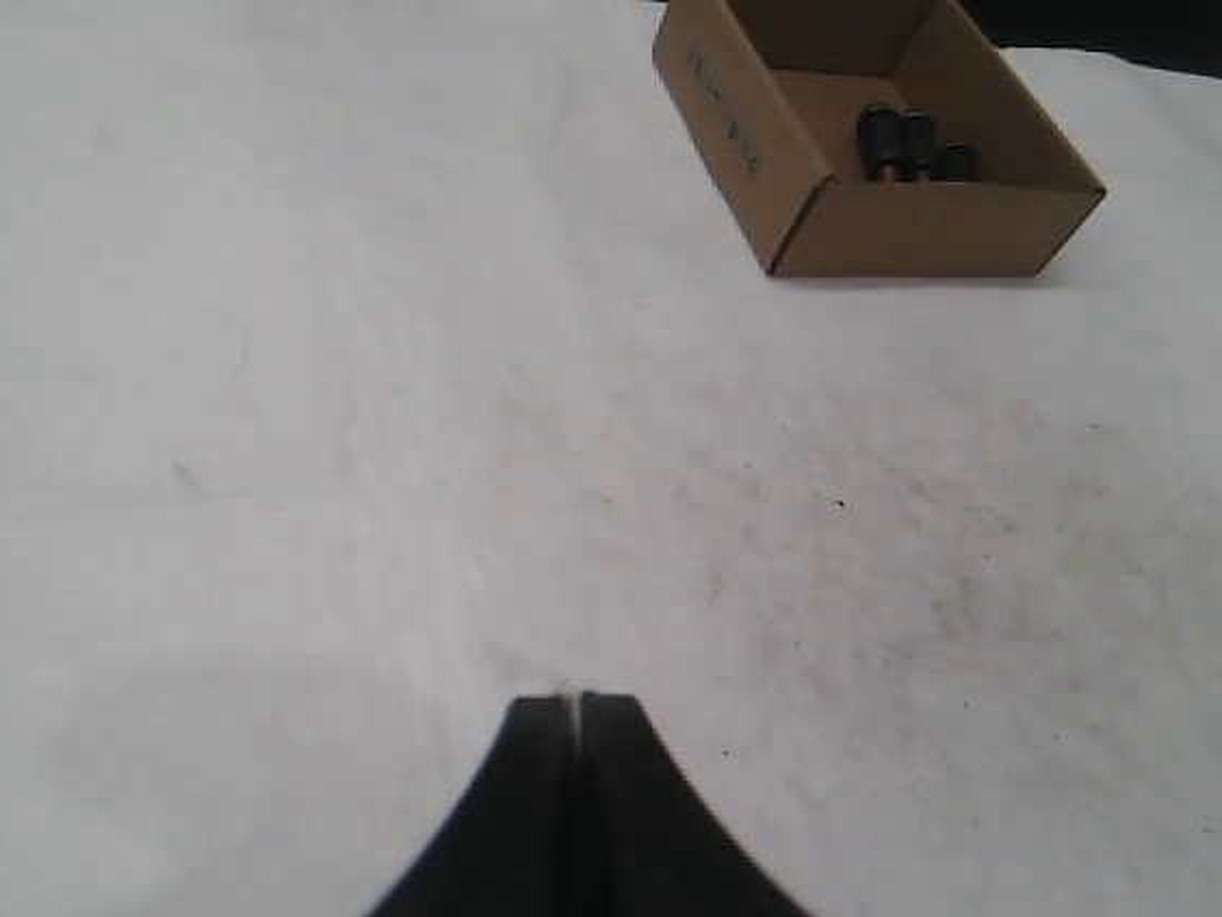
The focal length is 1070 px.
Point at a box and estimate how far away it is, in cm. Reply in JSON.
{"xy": [891, 207], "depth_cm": 41.3}
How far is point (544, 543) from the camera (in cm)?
31.8
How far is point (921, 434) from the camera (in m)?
0.397
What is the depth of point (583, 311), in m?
0.383
